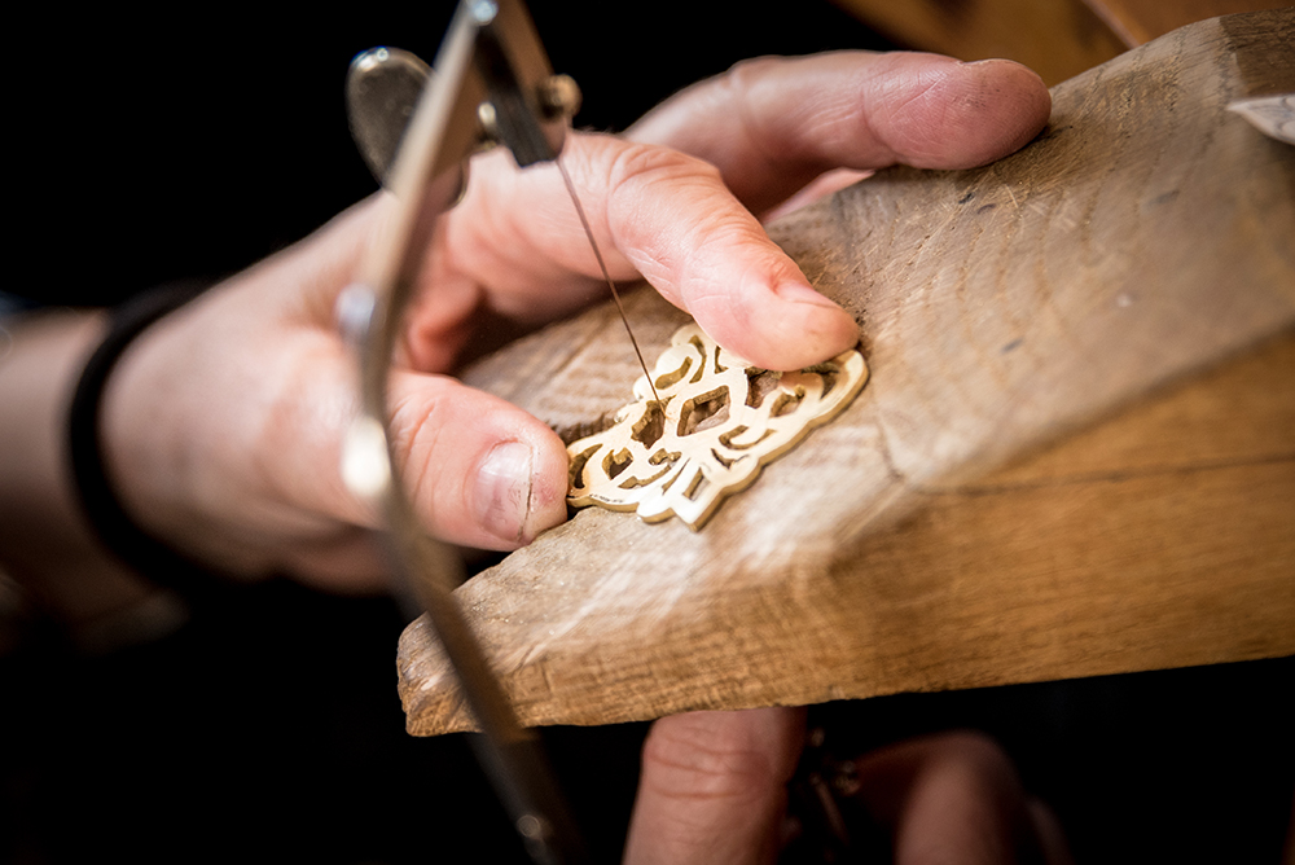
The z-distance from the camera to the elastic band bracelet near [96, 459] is 24.7 cm.
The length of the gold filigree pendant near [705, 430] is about 4.4 cm.
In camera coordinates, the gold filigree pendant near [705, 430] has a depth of 13.3 cm.
